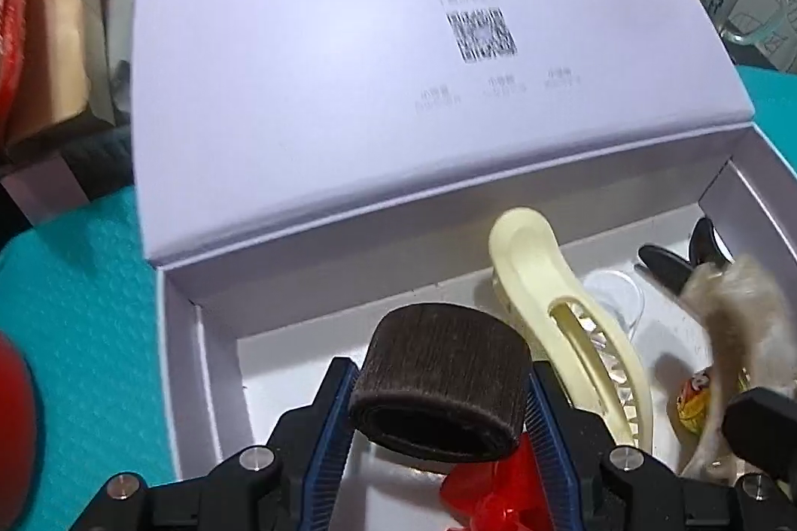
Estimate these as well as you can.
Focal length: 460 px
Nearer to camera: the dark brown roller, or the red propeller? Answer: dark brown roller
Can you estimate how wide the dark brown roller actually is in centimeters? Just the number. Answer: 3.7
